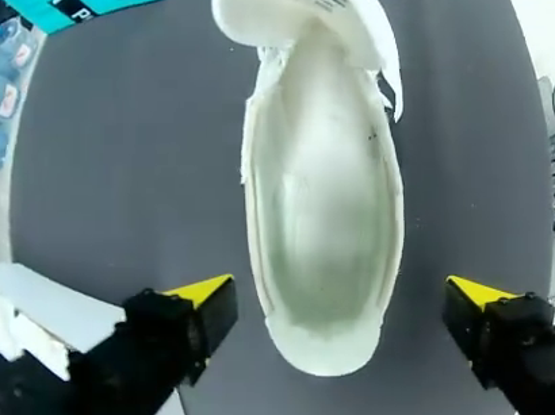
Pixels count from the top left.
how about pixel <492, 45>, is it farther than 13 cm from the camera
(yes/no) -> Yes.
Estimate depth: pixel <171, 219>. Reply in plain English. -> Depth: 23.9 cm.
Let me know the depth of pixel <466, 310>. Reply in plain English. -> I'd say 7.3 cm.
